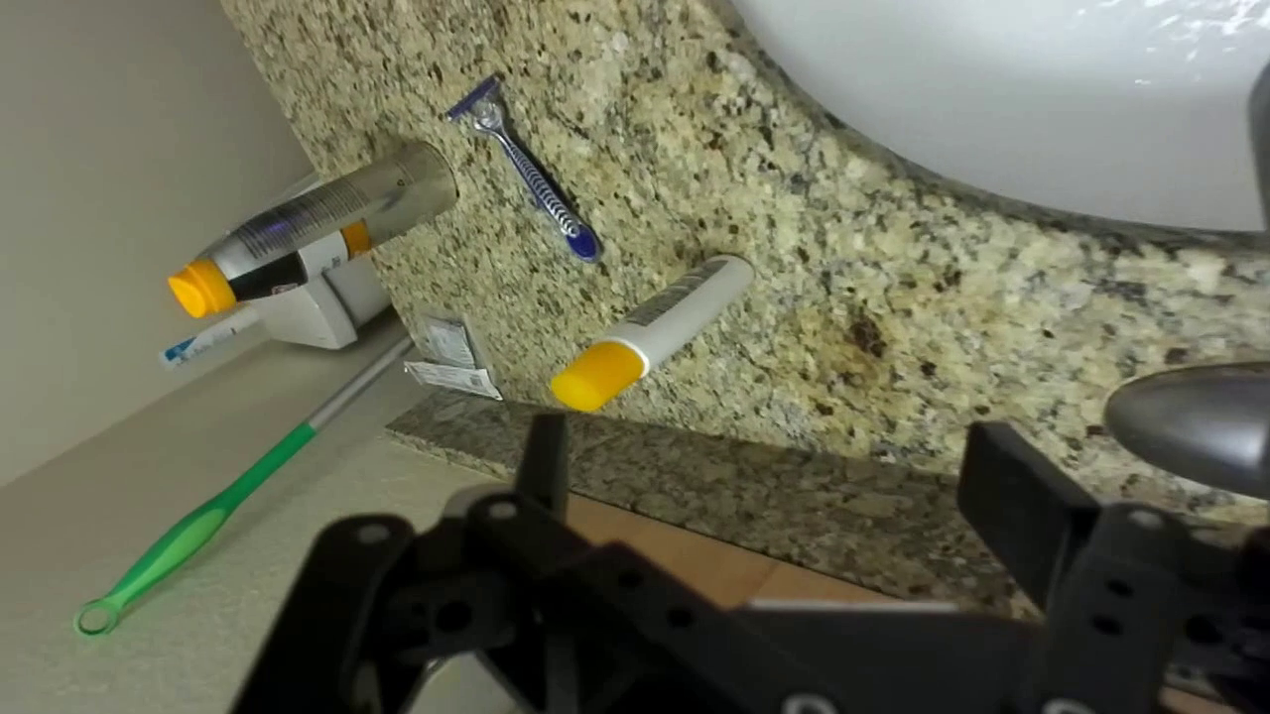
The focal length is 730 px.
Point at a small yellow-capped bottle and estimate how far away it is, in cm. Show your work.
Pixel: (689, 308)
Edge pixels: (635, 308), (672, 357)
Size in the image = sqrt((672 - 635)^2 + (357 - 308)^2) = 61 px
Physical size: about 3.0 cm
Depth = focal length * physical size / size in the image = 730 * 3.0 / 61 = 35.9 cm
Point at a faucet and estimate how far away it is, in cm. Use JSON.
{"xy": [1192, 427], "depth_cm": 24.4}
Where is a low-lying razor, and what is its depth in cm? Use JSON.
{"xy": [537, 178], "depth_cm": 44.3}
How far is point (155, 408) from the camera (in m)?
1.51
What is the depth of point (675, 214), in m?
0.39
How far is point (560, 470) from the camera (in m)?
0.13
